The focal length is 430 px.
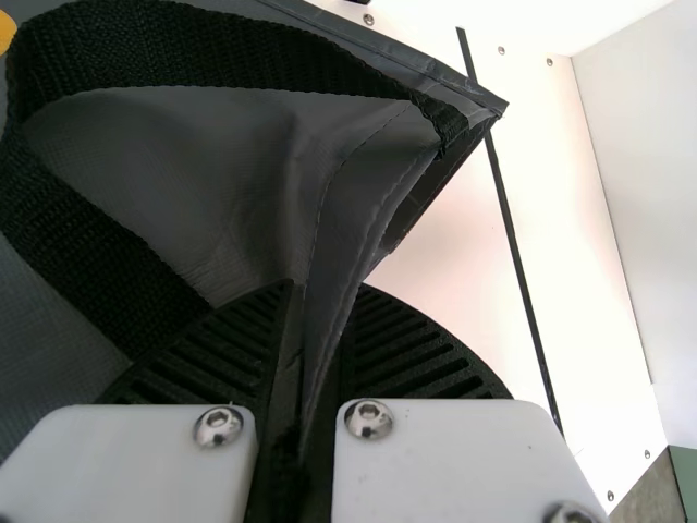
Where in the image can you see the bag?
(365, 207)

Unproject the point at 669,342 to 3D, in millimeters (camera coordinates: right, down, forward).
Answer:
(536, 147, 703)

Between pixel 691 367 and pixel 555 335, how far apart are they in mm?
292

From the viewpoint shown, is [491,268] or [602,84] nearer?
[491,268]

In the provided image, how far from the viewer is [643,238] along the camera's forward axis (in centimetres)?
70.7

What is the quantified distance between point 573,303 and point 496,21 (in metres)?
0.42

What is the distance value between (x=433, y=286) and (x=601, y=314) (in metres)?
0.38

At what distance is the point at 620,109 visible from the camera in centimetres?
70.5

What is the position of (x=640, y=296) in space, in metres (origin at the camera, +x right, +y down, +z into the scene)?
(0.504, 0.072, 0.725)

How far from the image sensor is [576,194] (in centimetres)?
68.5

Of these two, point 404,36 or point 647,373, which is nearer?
point 404,36

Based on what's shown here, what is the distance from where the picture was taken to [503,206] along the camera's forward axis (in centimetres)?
56.7

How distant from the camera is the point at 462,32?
575mm

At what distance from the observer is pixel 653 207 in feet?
2.25

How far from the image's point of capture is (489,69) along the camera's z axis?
59.7 cm

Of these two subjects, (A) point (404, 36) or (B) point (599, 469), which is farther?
(B) point (599, 469)

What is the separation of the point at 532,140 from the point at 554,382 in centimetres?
35.1

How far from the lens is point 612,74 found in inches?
27.80
